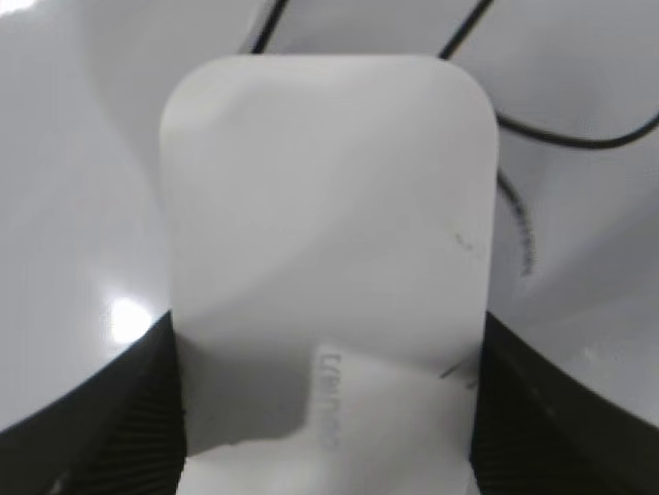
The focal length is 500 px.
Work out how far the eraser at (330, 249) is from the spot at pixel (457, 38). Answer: Looks like 6.0 cm.
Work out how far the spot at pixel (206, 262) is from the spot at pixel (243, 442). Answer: Looks like 3.8 cm.
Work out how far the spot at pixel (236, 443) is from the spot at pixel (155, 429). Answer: Looks like 2.1 cm.
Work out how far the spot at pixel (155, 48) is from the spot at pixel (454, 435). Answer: Looks like 11.0 cm.
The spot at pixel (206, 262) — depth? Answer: 9.8 cm, roughly.
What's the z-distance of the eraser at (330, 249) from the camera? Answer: I'd estimate 9.6 cm.
